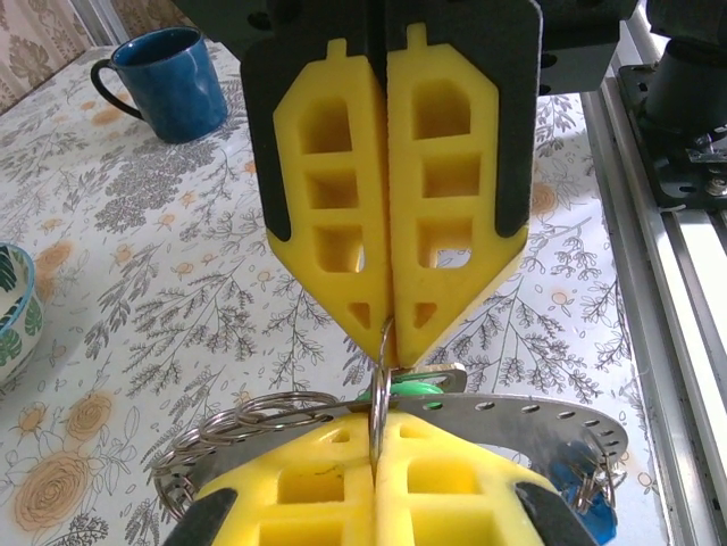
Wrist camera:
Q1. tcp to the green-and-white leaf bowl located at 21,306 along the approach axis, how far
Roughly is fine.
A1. roughly 16 cm

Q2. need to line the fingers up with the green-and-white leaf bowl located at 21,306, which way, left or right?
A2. left

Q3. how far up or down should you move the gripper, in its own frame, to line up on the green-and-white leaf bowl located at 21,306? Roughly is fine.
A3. down by 6 cm

